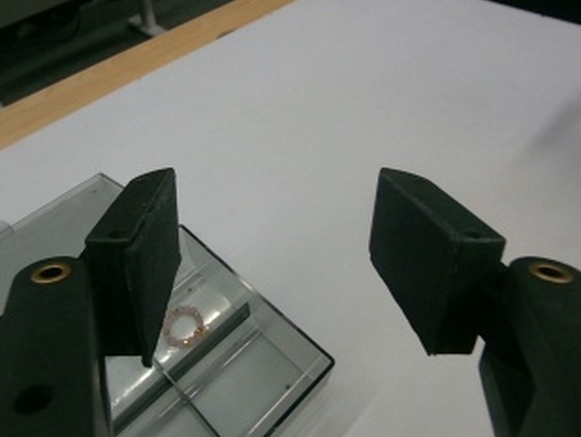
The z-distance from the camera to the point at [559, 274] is 8 cm.
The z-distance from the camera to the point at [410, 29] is 51 cm.
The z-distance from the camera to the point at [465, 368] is 25 cm.
